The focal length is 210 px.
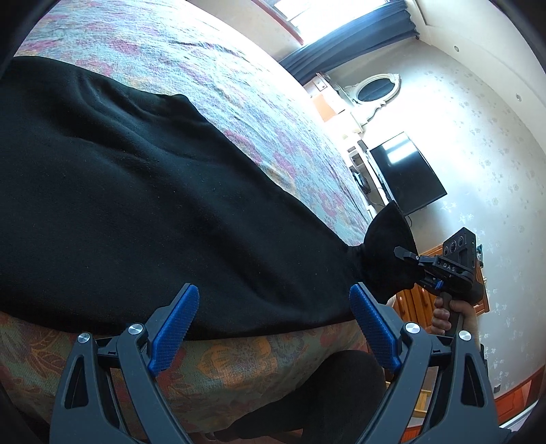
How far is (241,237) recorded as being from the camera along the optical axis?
0.185 metres

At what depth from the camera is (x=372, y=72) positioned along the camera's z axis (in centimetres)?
224.2

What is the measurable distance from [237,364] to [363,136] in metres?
2.645

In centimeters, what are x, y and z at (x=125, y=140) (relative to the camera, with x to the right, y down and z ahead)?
(-11.1, -6.6, 11.8)

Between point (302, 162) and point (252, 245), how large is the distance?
32.9cm

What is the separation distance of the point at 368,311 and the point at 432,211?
2.071m

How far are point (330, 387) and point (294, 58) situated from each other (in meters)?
3.258

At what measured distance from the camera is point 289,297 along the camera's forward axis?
20.5cm

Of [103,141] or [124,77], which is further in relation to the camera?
[124,77]

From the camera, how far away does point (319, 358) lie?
0.254m

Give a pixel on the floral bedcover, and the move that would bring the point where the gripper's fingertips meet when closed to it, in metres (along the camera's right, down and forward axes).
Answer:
(239, 102), offset (-0.067, -0.281, 0.224)

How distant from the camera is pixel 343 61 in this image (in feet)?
7.419

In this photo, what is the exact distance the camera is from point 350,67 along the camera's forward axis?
2.379 m

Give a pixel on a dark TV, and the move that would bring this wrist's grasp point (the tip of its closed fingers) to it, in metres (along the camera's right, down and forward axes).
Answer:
[406,171], offset (1.236, -0.561, 1.473)

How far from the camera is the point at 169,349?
0.071m

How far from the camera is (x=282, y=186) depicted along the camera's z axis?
329 mm

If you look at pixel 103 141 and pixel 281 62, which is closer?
pixel 103 141

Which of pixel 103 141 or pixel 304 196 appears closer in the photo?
pixel 103 141

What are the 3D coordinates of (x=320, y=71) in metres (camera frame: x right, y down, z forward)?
(0.702, -2.313, 2.396)

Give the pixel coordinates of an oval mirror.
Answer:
(375, 87)
